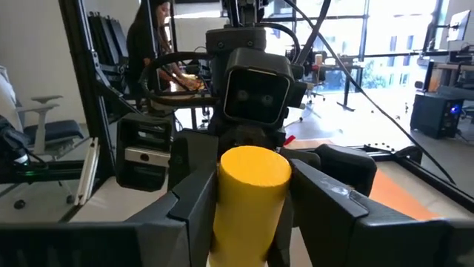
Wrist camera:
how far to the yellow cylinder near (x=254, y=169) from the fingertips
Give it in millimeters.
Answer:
That's about 21 millimeters.
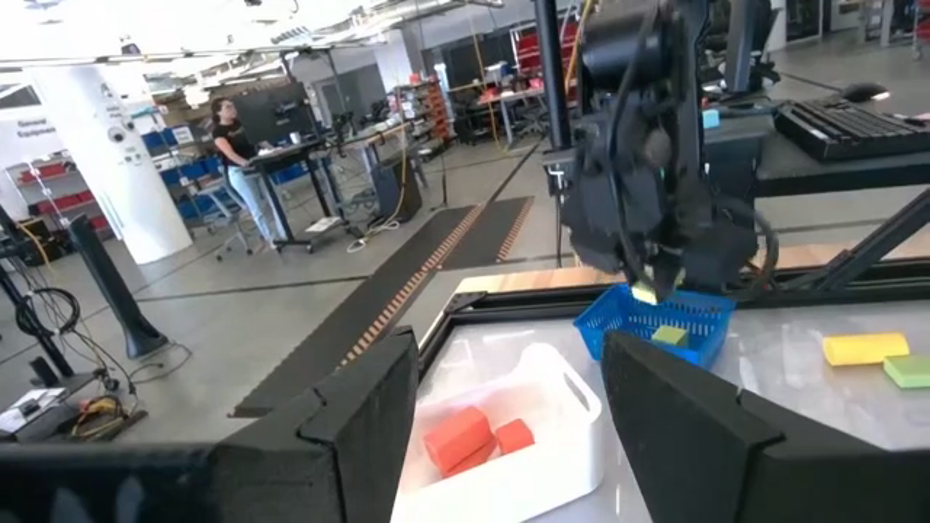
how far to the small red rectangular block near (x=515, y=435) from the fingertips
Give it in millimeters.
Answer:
That's about 383 millimeters.
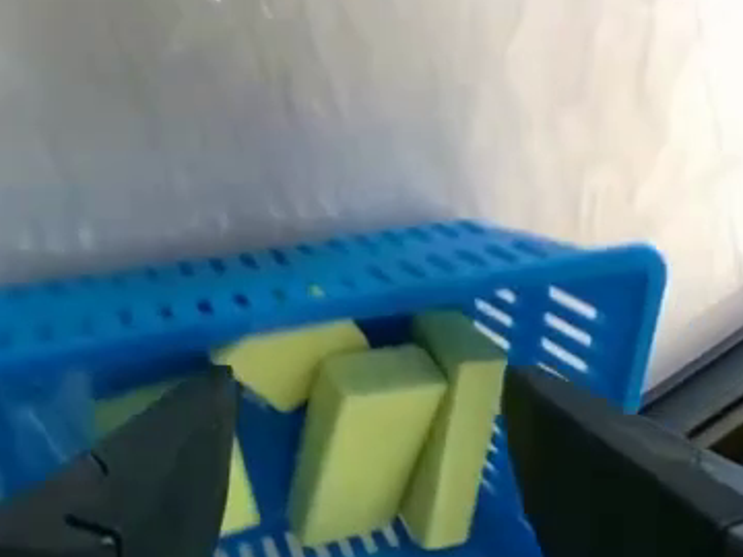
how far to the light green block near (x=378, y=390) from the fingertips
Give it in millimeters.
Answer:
That's about 51 millimeters.
